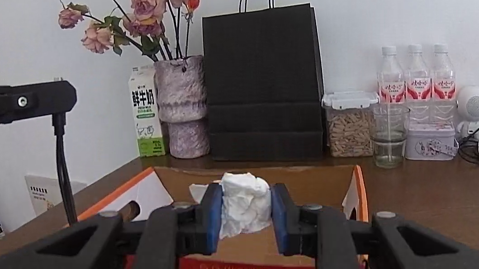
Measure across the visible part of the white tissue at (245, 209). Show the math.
Real size ≈ 2.5 cm
Edges: (245, 233), (246, 173)
Apparent size = √((246 - 245)² + (233 - 173)²) = 60 px
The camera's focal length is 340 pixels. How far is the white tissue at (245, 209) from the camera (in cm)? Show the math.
Distance from the camera = focal length · real size / apparent size = 340 · 2.5 / 60 = 14.2 cm
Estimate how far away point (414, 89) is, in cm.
66.6
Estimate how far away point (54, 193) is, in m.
1.171
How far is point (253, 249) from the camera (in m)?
0.400
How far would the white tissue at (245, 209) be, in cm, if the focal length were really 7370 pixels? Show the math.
Distance from the camera = focal length · real size / apparent size = 7370 · 2.5 / 60 = 307.1 cm
